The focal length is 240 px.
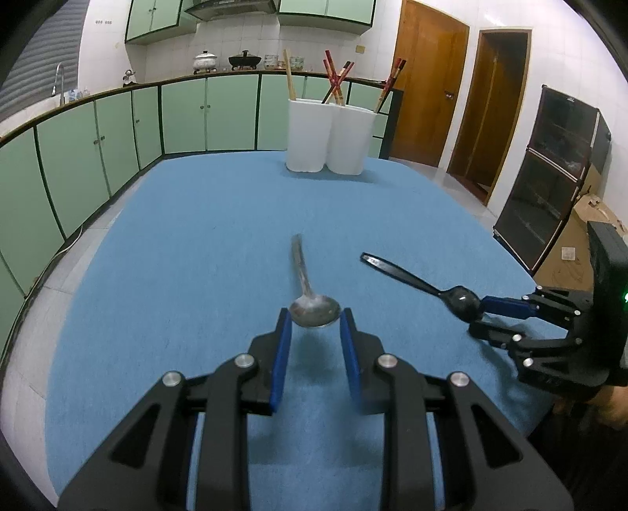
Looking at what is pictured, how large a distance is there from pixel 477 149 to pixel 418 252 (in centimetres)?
316.4

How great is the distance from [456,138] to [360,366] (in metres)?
3.191

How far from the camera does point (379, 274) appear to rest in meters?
0.227

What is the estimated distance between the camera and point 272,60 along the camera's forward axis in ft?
5.017

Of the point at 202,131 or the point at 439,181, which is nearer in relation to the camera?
the point at 202,131

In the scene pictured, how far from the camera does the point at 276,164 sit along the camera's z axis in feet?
1.390

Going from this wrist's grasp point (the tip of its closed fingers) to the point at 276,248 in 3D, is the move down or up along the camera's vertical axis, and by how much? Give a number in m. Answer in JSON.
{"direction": "up", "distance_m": 0.045}

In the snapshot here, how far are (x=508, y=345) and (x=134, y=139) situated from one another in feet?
7.349

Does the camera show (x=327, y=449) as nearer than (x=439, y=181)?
Yes

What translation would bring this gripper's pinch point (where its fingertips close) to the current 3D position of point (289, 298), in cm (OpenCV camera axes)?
(-2.2, -0.3, 6.1)

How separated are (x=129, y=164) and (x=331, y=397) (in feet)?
6.776

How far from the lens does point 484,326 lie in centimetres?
16.6

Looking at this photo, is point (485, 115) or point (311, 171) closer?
point (311, 171)

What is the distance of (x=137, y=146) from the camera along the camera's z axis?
1.398 meters

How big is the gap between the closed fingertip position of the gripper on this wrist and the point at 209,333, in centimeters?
8.3

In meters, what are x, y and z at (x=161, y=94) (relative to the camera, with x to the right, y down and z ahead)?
(-1.410, -1.487, 1.475)

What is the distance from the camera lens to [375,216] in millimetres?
315

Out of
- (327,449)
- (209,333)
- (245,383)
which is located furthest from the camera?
(209,333)

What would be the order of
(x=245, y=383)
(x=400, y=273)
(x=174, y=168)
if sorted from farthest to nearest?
(x=174, y=168)
(x=400, y=273)
(x=245, y=383)

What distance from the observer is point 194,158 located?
0.426 metres

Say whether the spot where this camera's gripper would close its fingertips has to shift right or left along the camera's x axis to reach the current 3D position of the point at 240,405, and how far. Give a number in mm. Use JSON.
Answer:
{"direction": "left", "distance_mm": 21}

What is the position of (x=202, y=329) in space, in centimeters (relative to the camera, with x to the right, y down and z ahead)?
(-8.3, 5.2, 15.7)

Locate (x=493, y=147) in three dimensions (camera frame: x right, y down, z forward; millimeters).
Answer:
(2333, -1456, 2288)

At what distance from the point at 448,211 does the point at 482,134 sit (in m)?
2.991

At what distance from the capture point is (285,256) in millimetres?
230

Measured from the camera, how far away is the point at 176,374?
6.1cm

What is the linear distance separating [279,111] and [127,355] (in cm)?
211.5
